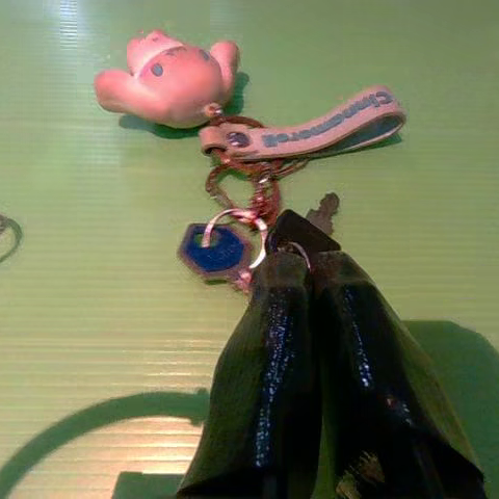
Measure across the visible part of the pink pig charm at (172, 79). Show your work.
Real size: about 4.4 cm
Opposite edges: (106, 70), (233, 89)
Size in pixels = sqrt((233 - 106)^2 + (89 - 70)^2) = 128 px
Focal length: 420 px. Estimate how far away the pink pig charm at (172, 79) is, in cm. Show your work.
Depth = focal length * real size / size in pixels = 420 * 4.4 / 128 = 14.4 cm
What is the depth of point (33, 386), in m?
0.109
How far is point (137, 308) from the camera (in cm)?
12.0
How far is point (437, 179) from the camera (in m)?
0.148
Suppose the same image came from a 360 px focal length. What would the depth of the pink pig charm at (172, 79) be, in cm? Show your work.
Depth = focal length * real size / size in pixels = 360 * 4.4 / 128 = 12.4 cm
